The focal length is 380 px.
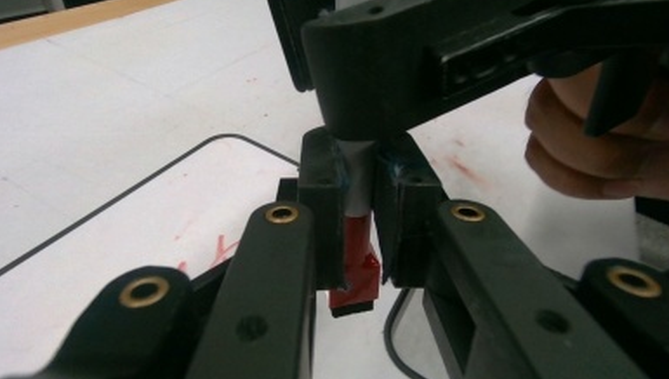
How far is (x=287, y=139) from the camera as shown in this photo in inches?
10.77

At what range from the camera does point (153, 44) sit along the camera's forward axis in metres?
0.357

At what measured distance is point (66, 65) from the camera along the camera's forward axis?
1.015 feet

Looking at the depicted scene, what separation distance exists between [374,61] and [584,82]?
0.288 feet

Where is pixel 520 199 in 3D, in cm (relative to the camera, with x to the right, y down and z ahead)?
(12.7, 0.6, 25.8)

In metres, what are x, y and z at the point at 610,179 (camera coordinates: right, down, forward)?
(0.100, -0.003, 0.136)

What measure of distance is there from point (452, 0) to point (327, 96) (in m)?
0.031

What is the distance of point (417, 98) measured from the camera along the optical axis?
3.13 inches

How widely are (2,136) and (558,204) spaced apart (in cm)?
37.0

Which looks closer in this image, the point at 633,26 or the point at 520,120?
the point at 633,26

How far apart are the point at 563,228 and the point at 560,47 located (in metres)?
0.202

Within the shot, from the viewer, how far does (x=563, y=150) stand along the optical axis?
0.135m

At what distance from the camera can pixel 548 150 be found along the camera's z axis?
0.473ft

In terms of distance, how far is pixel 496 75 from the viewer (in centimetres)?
7.8

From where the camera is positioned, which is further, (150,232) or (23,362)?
(150,232)

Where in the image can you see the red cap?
(357, 275)

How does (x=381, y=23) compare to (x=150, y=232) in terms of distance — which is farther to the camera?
(x=150, y=232)

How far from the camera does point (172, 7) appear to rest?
1.420 ft
